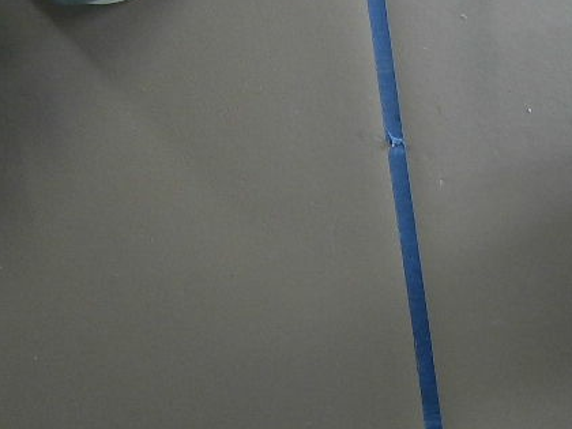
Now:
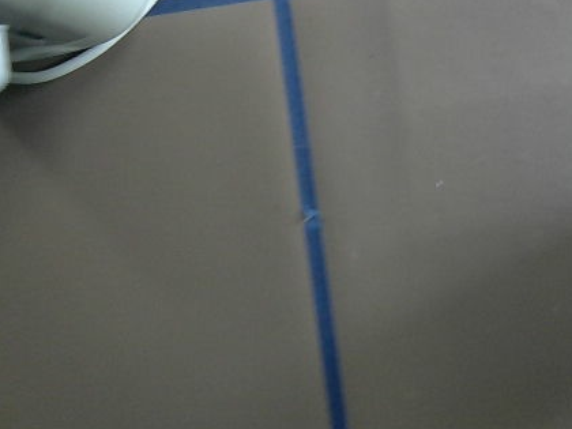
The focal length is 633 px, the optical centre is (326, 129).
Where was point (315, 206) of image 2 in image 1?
[400, 132]
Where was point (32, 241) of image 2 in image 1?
[109, 168]
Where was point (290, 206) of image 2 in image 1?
[373, 133]
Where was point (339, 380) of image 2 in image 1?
[421, 309]
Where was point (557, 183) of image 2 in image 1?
out of view
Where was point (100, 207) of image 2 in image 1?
[177, 133]
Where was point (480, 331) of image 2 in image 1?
[566, 261]
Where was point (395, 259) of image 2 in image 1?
[481, 187]
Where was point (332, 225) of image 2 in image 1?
[416, 152]
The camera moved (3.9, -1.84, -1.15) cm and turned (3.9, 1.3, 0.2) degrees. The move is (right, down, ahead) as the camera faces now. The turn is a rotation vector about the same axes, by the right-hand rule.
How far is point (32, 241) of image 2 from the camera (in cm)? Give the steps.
Same point in image 1: (109, 168)
Lens distortion: small
Without the rotation = (109, 168) rotated by (-3.9, -1.3, -0.2) degrees = (92, 213)
Disparity in x = 92 - 32 = 60 px
Pixels from centre = 92 - 326 = -234 px
Depth = (focal length * move right - pixels from centre * move ahead) / disparity = (633 * 3.9 - (-234) * (-1.15)) / 60 = (2468.7 - 269.1) / 60 = 2199.6 / 60 = 36.7 cm
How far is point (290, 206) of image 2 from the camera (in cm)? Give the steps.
Same point in image 1: (373, 133)
Lens distortion: small
Without the rotation = (373, 133) rotated by (-3.9, -1.3, -0.2) degrees = (359, 176)
Disparity in x = 359 - 290 = 69 px
Pixels from centre = 359 - 326 = 33 px
Depth = (focal length * move right - pixels from centre * move ahead) / disparity = (633 * 3.9 - 33 * (-1.15)) / 69 = (2468.7 - (-37.95)) / 69 = 2506.65 / 69 = 36.3 cm
